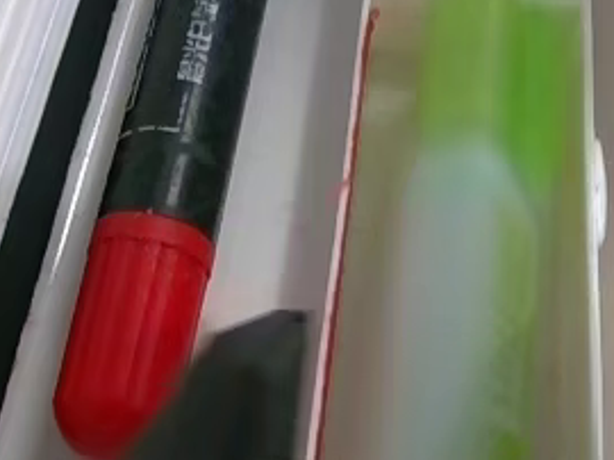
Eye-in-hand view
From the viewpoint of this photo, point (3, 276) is 5 in away.
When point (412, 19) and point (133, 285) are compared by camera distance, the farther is point (412, 19).
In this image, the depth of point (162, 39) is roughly 6 in.
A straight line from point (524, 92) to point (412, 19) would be 1 in long.
